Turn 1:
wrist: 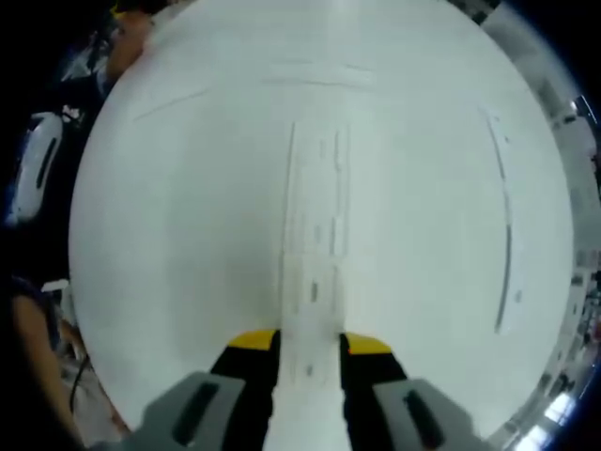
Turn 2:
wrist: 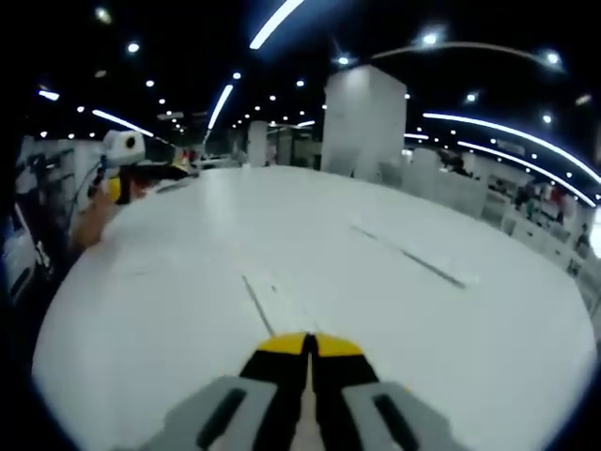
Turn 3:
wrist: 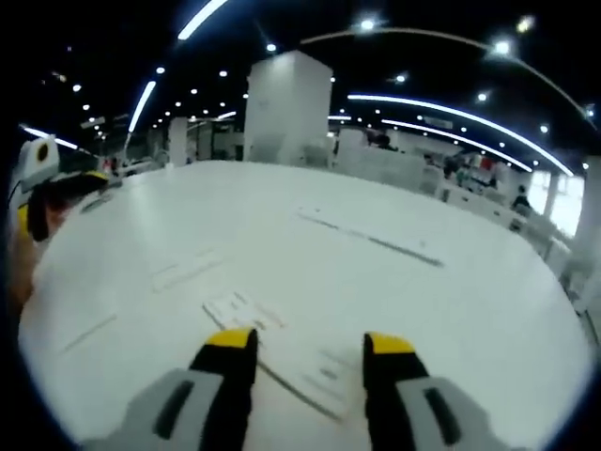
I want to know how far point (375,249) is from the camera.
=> 24.9 cm
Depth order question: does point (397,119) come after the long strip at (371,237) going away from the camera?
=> Yes
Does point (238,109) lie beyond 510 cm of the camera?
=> No
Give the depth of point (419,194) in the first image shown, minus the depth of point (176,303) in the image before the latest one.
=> -3.8 cm
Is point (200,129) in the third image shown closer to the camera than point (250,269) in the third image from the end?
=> No
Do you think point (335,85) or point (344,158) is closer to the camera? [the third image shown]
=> Point (344,158)
